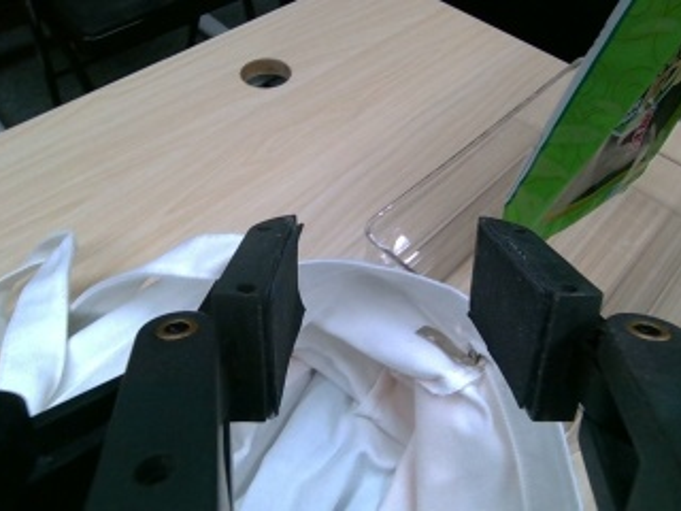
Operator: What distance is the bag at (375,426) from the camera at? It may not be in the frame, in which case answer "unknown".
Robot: 9.8 in
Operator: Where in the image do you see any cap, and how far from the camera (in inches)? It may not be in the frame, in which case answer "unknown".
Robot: unknown
